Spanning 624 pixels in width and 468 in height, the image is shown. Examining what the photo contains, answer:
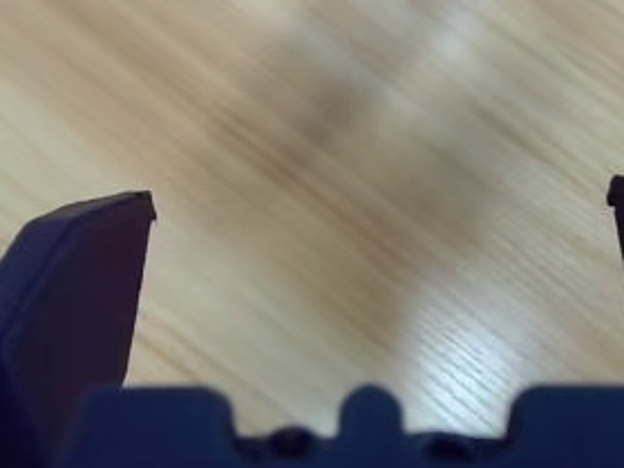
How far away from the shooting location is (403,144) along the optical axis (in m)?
0.253

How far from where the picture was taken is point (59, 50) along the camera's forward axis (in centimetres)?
26.9

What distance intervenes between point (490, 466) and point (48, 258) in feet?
0.209

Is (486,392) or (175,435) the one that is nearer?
(175,435)

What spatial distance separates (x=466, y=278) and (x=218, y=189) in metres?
0.102

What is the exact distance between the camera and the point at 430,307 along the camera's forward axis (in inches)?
9.87

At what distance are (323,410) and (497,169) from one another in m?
0.114

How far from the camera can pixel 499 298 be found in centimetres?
24.8

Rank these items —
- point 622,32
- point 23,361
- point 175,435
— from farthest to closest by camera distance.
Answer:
point 622,32 → point 23,361 → point 175,435

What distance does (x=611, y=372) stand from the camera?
242 mm

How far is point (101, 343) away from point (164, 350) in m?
0.164

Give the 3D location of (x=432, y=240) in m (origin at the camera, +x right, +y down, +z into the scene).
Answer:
(0.046, 0.003, 0.251)

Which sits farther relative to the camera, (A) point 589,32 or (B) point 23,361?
(A) point 589,32

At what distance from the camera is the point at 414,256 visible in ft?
0.826

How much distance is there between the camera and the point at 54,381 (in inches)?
3.43

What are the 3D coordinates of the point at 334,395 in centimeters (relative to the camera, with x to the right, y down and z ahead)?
(0.9, 6.2, 25.4)

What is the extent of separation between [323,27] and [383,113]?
0.041 metres

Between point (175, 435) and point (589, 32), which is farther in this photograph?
point (589, 32)

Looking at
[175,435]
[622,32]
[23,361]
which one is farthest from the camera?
[622,32]

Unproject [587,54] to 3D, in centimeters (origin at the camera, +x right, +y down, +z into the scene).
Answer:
(10.5, -6.8, 24.5)

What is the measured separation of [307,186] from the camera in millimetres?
257

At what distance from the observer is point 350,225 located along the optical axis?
0.835ft

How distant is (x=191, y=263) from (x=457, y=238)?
10.3 cm
